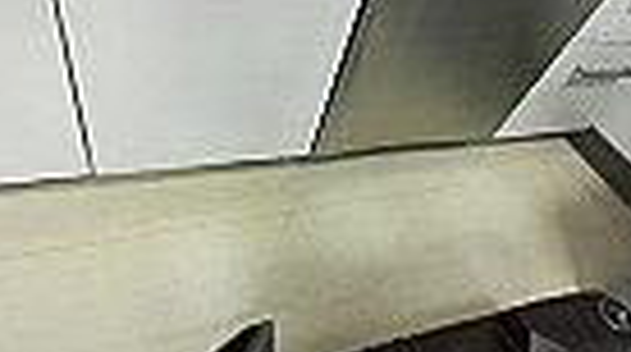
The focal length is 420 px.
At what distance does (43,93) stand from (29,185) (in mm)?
318

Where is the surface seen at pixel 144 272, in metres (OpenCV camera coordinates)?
(-0.341, 0.192, 0.852)

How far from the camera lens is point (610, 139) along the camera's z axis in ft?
4.68

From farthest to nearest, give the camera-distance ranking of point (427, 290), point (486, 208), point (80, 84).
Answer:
1. point (486, 208)
2. point (427, 290)
3. point (80, 84)

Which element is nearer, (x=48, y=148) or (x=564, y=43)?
(x=48, y=148)

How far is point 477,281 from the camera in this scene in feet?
3.39

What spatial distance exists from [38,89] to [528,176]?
1.35m

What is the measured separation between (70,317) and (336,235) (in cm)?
55.6

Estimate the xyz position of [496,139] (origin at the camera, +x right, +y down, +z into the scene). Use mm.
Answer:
(645, -131, 1453)

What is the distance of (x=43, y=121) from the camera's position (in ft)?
2.34

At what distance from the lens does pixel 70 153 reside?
0.79 m

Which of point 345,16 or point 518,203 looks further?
point 518,203

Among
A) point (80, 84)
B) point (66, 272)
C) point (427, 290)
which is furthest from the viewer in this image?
point (427, 290)

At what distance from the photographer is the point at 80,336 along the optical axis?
0.76 metres

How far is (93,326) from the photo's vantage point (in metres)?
0.77

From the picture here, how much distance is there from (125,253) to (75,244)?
0.314 ft

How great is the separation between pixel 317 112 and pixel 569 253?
2.812 ft

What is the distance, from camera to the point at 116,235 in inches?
34.82

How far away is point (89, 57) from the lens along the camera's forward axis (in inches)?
25.65

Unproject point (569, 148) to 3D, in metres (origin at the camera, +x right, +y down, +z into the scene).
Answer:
(0.969, -0.105, 1.542)

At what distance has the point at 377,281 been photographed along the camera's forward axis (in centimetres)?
96.2

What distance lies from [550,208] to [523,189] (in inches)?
3.88
